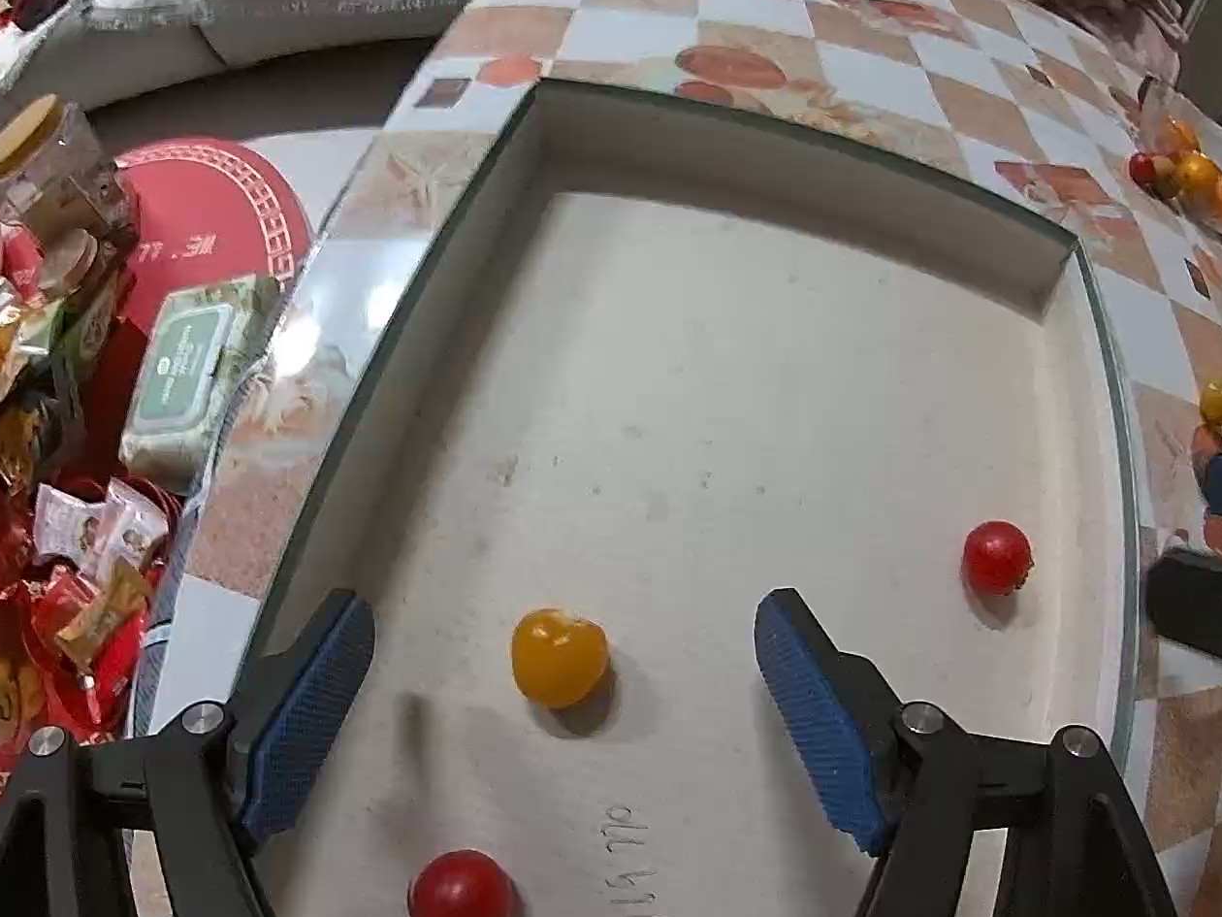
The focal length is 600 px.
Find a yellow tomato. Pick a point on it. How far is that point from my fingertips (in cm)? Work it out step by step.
Where the fingertips would meet: at (563, 591), depth: about 13.1 cm
Yellow tomato: at (560, 657), depth: about 11.9 cm
Forward = object depth - fingertip depth = 11.9 - 13.1 = -1.2 cm
Right of the fingertips: about -0.1 cm
Down from the fingertips: about 1.2 cm
Total distance = sqrt(forward^2 + right^2 + down^2) = sqrt((-1.2)^2 + (-0.1)^2 + 1.2^2) = 1.7 cm
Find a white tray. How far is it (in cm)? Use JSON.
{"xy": [802, 181], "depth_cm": 18.5}
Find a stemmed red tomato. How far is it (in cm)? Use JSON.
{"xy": [460, 900], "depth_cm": 9.6}
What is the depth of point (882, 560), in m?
0.140
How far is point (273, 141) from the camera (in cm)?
106.0
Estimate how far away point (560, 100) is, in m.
0.184
